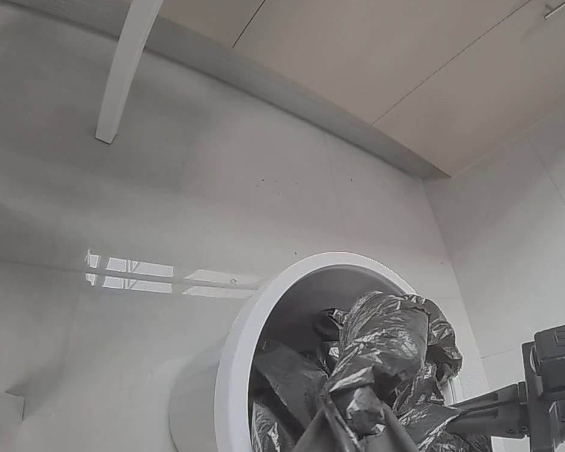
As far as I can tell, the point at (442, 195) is 96.0 cm from the camera.
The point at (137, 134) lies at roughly 49.2 cm from the camera.
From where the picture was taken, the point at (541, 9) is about 42.2 cm away.
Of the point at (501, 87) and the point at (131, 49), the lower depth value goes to the point at (131, 49).
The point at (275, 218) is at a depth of 57.6 cm.
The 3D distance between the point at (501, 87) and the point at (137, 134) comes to 79.8 cm.
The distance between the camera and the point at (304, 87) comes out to 69.6 cm.
